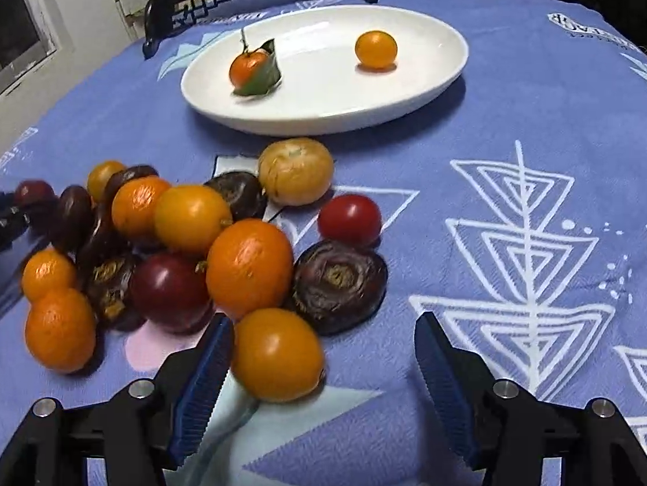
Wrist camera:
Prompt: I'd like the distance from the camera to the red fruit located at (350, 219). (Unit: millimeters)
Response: It's 171 millimeters away.

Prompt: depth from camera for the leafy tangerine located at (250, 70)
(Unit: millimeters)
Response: I'd estimate 276 millimeters.

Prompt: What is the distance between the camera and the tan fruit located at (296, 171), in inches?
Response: Around 7.5 inches.

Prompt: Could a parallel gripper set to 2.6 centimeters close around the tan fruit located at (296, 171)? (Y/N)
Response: N

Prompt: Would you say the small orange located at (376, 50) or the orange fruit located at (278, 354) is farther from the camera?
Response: The small orange is the more distant one.

